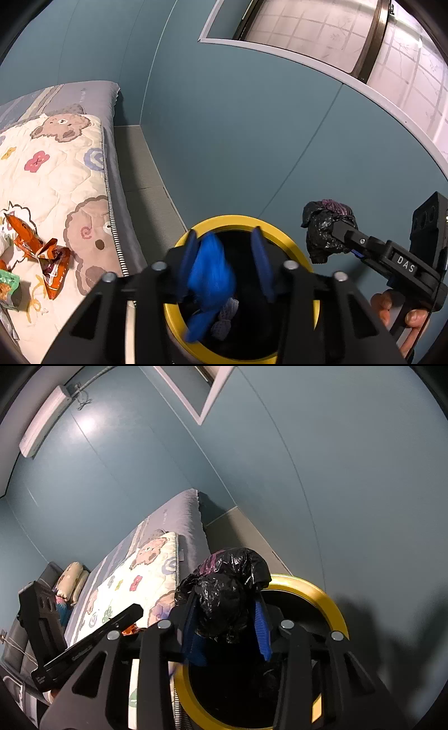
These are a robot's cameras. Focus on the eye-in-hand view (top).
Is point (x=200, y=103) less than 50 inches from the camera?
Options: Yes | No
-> Yes
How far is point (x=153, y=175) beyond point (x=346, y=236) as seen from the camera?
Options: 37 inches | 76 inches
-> 37 inches
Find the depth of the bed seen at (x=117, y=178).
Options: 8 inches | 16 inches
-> 16 inches
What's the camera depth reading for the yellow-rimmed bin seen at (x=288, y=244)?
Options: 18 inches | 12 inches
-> 12 inches
